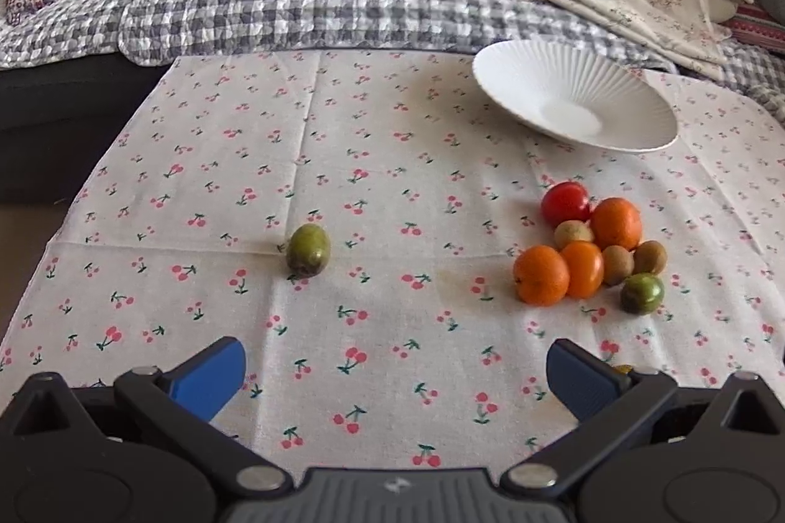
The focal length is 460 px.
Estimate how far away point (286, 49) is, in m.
0.51
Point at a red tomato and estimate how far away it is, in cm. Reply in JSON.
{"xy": [565, 200], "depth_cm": 31.5}
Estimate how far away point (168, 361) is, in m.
0.24
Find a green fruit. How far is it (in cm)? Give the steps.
Pixel: (307, 254)
Opposite edges: (308, 223), (308, 276)
Size in the image = 276 - 223 = 53 px
Actual size: about 3.3 cm
Distance = focal length * actual size / size in the image = 460 * 3.3 / 53 = 28.6 cm
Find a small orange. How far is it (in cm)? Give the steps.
Pixel: (538, 271)
Opposite edges: (541, 245), (541, 305)
Size in the image = 305 - 245 = 60 px
Actual size: about 3.6 cm
Distance = focal length * actual size / size in the image = 460 * 3.6 / 60 = 27.6 cm
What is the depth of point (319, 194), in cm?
34.2
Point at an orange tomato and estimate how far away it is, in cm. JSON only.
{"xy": [583, 256], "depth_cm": 27.6}
